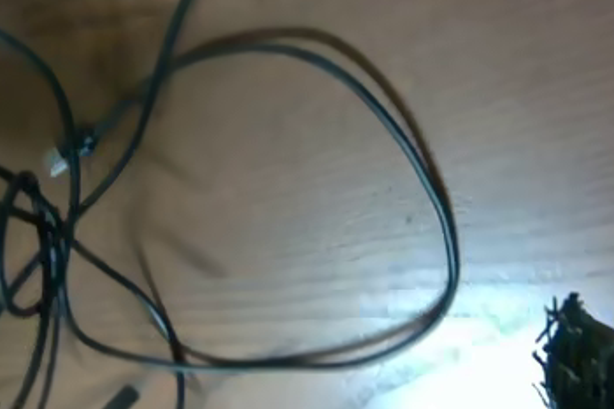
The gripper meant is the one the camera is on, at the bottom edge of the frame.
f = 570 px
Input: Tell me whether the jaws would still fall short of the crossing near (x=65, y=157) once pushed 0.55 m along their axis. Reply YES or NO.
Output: NO
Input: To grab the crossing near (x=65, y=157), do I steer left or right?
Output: left
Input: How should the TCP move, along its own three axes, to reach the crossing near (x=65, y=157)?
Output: left: 0.105 m, down: 0.054 m and forward: 0.237 m
